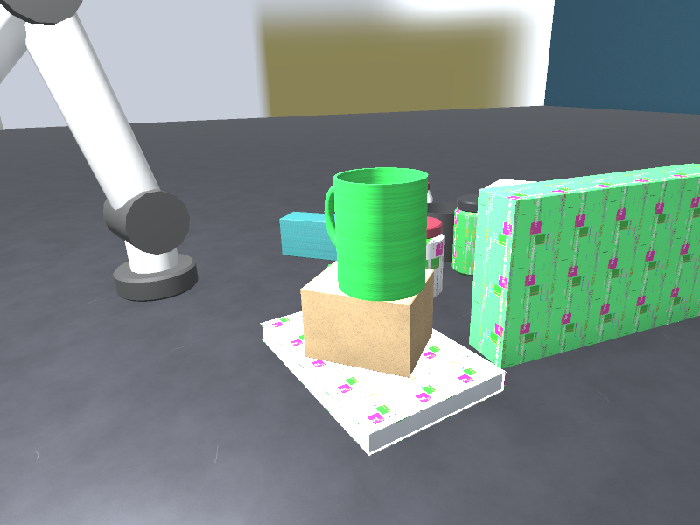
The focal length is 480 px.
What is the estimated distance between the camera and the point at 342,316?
0.449 meters

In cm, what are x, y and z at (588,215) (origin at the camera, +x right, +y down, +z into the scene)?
(23.3, -4.6, 46.6)

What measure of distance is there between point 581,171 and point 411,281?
1326 mm

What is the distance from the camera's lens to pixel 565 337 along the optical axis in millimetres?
510

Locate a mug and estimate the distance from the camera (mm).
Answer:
(379, 232), 402 mm

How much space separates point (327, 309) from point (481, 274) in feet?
0.547

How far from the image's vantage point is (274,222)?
1.055 meters

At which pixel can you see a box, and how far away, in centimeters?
(366, 326), 44.3 centimeters

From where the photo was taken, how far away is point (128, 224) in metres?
0.630

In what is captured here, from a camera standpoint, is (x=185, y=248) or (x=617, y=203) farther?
(x=185, y=248)

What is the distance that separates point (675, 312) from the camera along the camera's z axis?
0.565 metres

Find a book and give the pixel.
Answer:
(388, 396)

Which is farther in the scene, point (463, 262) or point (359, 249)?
point (463, 262)

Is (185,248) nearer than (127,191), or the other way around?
(127,191)

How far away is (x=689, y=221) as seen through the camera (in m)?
0.523

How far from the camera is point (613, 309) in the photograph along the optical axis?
52.4 centimetres

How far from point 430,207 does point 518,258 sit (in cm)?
39.2

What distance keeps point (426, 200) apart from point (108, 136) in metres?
0.427

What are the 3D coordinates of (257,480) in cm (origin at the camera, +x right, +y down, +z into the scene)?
(-7.0, 16.6, 36.2)

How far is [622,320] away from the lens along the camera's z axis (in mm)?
535
